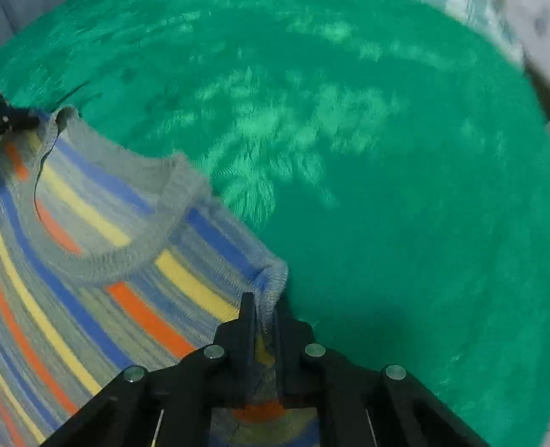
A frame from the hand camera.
how far away is the green blanket seen at (385,154) from the camera in this shot
Give it in inches. Return JSON.
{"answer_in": 5.6}

how far is it the spot at (198,120) to the green blanket seen at (385,154)
Give it in inches. Return JSON.
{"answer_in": 4.6}

If you measured from the camera, how much farther would the spot at (198,120) be than the spot at (302,444)? Give it in inches. Return JSON.
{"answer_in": 2.6}

The spot at (230,103) or the spot at (296,420): which one is farther away from the camera? Return JSON.
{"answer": "spot at (230,103)"}

